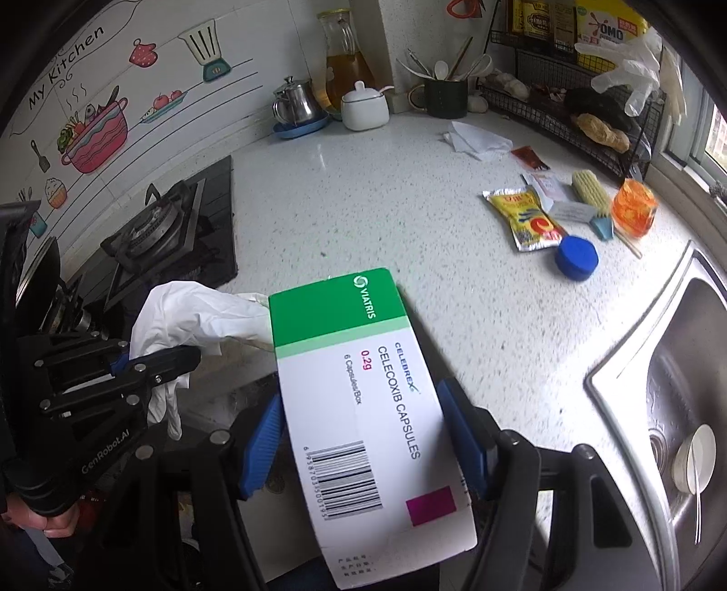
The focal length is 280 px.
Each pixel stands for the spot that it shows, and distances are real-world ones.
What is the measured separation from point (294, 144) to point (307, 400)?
1.739 ft

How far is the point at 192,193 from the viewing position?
40.9cm

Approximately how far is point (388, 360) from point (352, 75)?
0.607m

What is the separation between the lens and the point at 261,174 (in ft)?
1.362

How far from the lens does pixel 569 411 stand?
151mm

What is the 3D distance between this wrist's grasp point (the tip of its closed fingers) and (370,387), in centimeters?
3.2

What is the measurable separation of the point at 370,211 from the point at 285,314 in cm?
22.2

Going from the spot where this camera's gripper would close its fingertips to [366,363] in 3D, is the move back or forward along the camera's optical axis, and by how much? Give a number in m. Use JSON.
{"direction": "back", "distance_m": 0.027}

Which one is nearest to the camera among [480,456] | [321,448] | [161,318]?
[480,456]

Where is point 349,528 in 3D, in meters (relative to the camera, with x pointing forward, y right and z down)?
(0.072, -0.006, 0.074)

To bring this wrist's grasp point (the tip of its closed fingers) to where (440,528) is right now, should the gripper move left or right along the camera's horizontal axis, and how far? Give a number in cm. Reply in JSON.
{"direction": "right", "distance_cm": 2.5}

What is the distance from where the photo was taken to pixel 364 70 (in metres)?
0.432

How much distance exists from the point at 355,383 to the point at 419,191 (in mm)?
276

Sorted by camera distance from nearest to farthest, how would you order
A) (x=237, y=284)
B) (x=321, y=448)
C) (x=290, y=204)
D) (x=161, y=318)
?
(x=321, y=448)
(x=161, y=318)
(x=237, y=284)
(x=290, y=204)

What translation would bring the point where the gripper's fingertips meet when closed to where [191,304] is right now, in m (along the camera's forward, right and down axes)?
(0.007, -0.100, -0.039)

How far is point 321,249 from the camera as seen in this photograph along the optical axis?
27.8 centimetres

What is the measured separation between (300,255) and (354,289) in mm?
178

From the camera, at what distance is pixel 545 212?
24.4 cm

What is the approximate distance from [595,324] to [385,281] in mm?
202

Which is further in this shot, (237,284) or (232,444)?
(237,284)

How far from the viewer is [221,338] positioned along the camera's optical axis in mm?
137

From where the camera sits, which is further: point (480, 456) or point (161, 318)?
point (161, 318)

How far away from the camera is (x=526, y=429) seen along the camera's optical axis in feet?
0.503

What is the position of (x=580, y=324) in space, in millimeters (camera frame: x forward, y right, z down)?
(184, 182, 13)

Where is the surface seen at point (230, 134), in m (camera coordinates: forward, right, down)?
(0.508, -0.324, -0.418)

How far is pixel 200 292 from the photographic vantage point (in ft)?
0.467

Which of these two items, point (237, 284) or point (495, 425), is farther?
point (237, 284)
